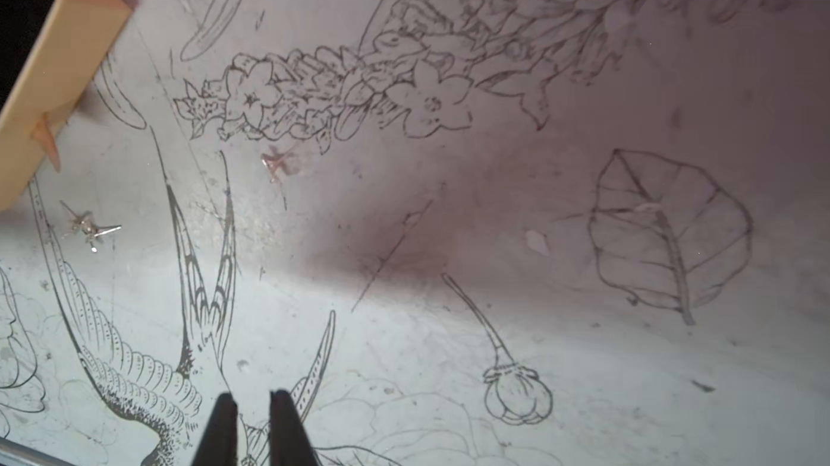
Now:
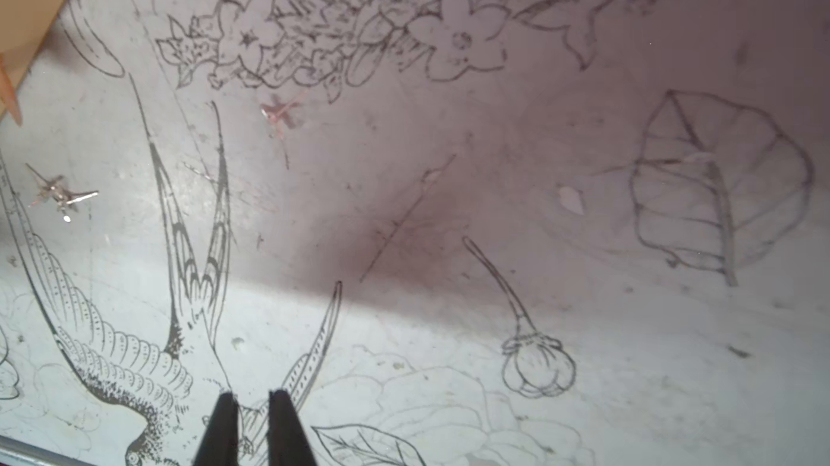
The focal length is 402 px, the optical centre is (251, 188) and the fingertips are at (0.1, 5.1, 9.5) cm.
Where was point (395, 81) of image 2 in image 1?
[377, 136]
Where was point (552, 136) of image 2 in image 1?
[516, 186]
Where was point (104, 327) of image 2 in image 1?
[123, 347]
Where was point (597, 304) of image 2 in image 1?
[568, 337]
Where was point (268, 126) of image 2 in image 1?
[268, 172]
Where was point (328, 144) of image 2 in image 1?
[320, 189]
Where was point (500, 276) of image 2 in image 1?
[477, 310]
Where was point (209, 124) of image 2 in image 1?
[218, 170]
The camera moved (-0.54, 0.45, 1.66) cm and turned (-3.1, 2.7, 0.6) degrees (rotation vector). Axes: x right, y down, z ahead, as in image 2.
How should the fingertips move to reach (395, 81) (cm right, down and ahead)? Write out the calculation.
Same point in image 1: (377, 136)
Lens distortion: small
With the camera's turn undone = (377, 136) rotated by (3.1, -2.7, -0.6) degrees = (357, 113)
Parallax in x = 357 - 395 = -38 px
Pixels from centre = 357 - 251 = 106 px
Depth = (focal length * move right - pixels from centre * move ahead) / parallax = (402 * (-0.54) - 106 * 1.66) / (-38) = (-217.08 - 175.96) / (-38) = -393.04 / (-38) = 10.3 cm
Right of the camera = (x - centre x) * depth / focal length = (395 - 251) * 10.3 / 402 = 3.7 cm
Down from the camera = (y - centre y) * depth / focal length = (81 - 188) * 10.3 / 402 = -2.7 cm
Offset = (right, down, depth) - fingertips = (3.7, -2.7, 10.3) - (0.1, 5.1, 9.5) = (3.6, -7.8, 0.8) cm
Between the fingers? no
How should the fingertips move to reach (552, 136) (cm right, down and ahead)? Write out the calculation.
Same point in image 1: (516, 186)
Lens distortion: small
With the camera's turn undone = (516, 186) rotated by (3.1, -2.7, -0.6) degrees = (490, 162)
Parallax in x = 490 - 552 = -62 px
Pixels from centre = 490 - 251 = 239 px
Depth = (focal length * move right - pixels from centre * move ahead) / parallax = (402 * (-0.54) - 239 * 1.66) / (-62) = (-217.08 - 396.74) / (-62) = -613.82 / (-62) = 9.9 cm
Right of the camera = (x - centre x) * depth / focal length = (552 - 251) * 9.9 / 402 = 7.4 cm
Down from the camera = (y - centre y) * depth / focal length = (136 - 188) * 9.9 / 402 = -1.3 cm
Offset = (right, down, depth) - fingertips = (7.4, -1.3, 9.9) - (0.1, 5.1, 9.5) = (7.3, -6.4, 0.4) cm
Between the fingers? no
